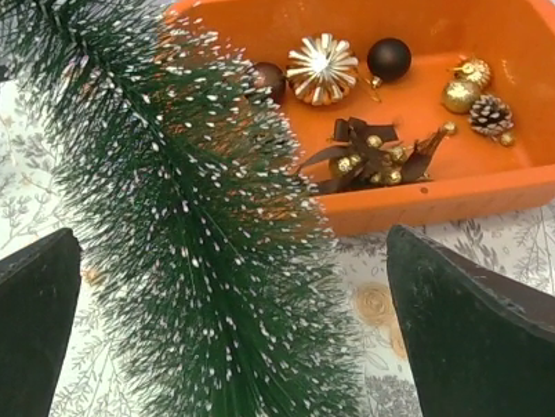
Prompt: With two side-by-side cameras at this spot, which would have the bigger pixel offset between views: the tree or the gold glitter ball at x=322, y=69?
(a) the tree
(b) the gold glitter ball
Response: (a) the tree

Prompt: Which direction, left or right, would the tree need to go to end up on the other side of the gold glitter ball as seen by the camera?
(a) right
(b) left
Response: (a) right

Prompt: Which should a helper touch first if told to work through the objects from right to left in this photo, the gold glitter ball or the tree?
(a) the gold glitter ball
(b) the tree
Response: (a) the gold glitter ball

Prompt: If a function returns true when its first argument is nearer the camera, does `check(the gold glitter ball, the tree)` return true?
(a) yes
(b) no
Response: (b) no

